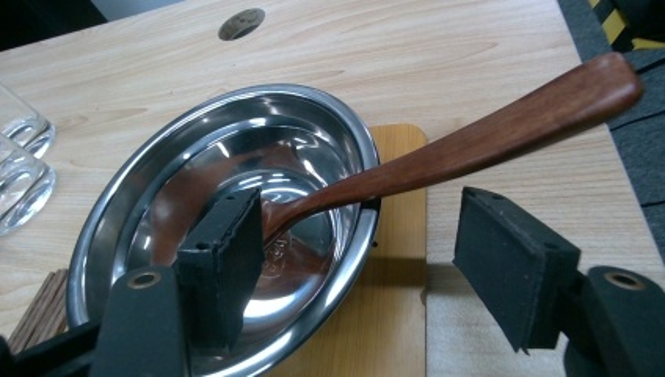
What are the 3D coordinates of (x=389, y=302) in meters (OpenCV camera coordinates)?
(0.024, 0.047, 0.140)

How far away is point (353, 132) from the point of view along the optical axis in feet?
0.44

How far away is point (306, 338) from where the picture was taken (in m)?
0.10

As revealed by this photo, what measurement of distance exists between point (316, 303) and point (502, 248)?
5.4 centimetres

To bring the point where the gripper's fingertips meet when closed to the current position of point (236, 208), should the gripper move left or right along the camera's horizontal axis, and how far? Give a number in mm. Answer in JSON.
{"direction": "left", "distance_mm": 33}

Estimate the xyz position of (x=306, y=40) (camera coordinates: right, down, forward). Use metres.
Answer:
(-0.020, -0.119, 0.274)

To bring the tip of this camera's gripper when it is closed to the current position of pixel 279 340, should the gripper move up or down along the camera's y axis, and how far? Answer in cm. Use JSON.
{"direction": "down", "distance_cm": 3.7}

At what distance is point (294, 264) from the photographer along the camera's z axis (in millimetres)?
162

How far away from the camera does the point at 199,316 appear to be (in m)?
0.07

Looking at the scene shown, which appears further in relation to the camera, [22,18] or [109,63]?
[22,18]

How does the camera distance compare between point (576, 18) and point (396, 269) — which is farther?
point (576, 18)

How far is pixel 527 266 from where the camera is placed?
70 mm

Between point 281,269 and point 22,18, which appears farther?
point 22,18

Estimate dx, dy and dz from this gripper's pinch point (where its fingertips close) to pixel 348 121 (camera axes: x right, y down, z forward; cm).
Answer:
(-0.2, -3.3, 2.5)

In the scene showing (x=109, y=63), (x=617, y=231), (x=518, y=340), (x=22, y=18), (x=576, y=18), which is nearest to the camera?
(x=518, y=340)

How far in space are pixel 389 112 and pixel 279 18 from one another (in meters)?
0.17

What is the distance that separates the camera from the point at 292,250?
0.542 ft

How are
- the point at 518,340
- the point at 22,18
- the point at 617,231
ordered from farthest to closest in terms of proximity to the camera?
the point at 22,18 → the point at 617,231 → the point at 518,340

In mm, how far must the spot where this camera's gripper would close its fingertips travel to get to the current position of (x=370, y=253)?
49

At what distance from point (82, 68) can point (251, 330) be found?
0.40 m

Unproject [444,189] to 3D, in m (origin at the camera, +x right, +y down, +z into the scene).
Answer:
(0.055, 0.000, 0.165)

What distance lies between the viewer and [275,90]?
0.16m

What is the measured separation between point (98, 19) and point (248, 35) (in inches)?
57.97

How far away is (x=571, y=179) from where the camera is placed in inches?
5.85

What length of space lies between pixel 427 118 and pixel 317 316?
134mm

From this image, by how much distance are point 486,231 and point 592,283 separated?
2.5 centimetres

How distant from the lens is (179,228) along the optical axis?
17.6 cm
